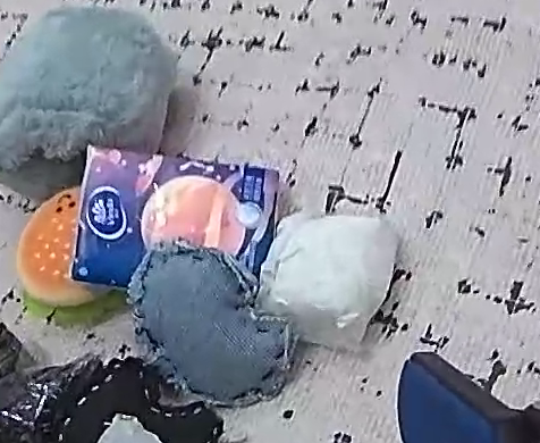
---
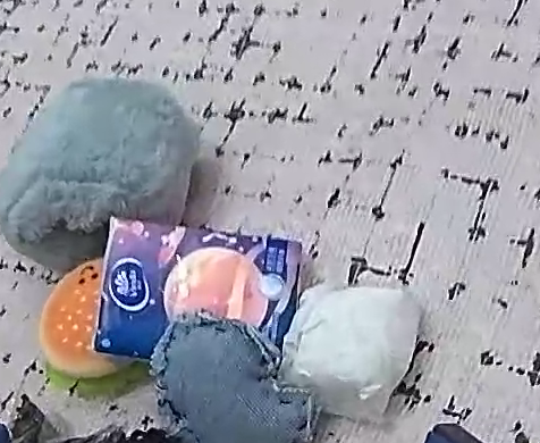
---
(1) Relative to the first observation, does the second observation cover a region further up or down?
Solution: up
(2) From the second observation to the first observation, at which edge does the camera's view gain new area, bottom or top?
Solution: bottom
